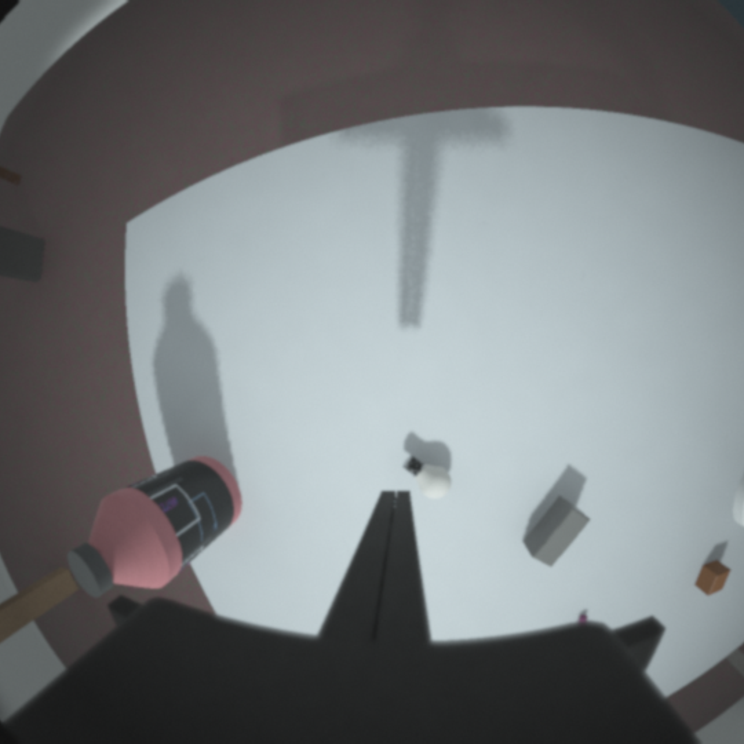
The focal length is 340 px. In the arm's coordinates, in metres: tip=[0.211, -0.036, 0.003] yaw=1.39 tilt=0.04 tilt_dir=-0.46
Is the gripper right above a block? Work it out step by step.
Block: pixel (555, 531)
Where the gripper would land: (402, 451)
Gap right in the image: about 0.116 m
Gap up in the image: about -0.060 m
Image right, in the arm's axes = (cos(yaw), sin(yaw)) = (cos(1.39), sin(1.39)) = (0.180, 0.984)
Image up, in the arm's axes = (-sin(yaw), cos(yaw)) = (-0.984, 0.180)
Move = gap right * image right + gap up * image up = 0.116 * (0.180, 0.984) + (-0.060) * (-0.984, 0.180) = (0.080, 0.103) m
New position = tip + move = (0.211, -0.036) + (0.080, 0.103) = (0.291, 0.067) m
Distance to move = sqrt(0.080^2 + 0.103^2) = 0.130 m
Lined up (within 0.02 m)? 0.130 >= 0.02, so no
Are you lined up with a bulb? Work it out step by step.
Bulb: pixel (429, 477)
Where the gripper would land: (402, 451)
Gap right in the image: about 0.019 m
Gap up in the image: about -0.014 m
Image right, in the arm's axes = (cos(yaw), sin(yaw)) = (cos(1.39), sin(1.39)) = (0.180, 0.984)
Image up, in the arm's axes = (-sin(yaw), cos(yaw)) = (-0.984, 0.180)
Move = gap right * image right + gap up * image up = 0.019 * (0.180, 0.984) + (-0.014) * (-0.984, 0.180) = (0.017, 0.016) m
New position = tip + move = (0.211, -0.036) + (0.017, 0.016) = (0.228, -0.020) m
Distance to move = sqrt(0.017^2 + 0.016^2) = 0.023 m
Lined up (within 0.02 m)? 0.023 >= 0.02, so no
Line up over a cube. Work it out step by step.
Cube: pixel (713, 577)
Where the gripper would land: (402, 451)
Gap right in the image: about 0.355 m
Gap up in the image: about -0.178 m
Image right, in the arm's axes = (cos(yaw), sin(yaw)) = (cos(1.39), sin(1.39)) = (0.180, 0.984)
Image up, in the arm's axes = (-sin(yaw), cos(yaw)) = (-0.984, 0.180)
Move = gap right * image right + gap up * image up = 0.355 * (0.180, 0.984) + (-0.178) * (-0.984, 0.180) = (0.239, 0.317) m
New position = tip + move = (0.211, -0.036) + (0.239, 0.317) = (0.450, 0.281) m
Distance to move = sqrt(0.239^2 + 0.317^2) = 0.397 m
Lined up already (within 0.02 m)? 0.397 >= 0.02, so no
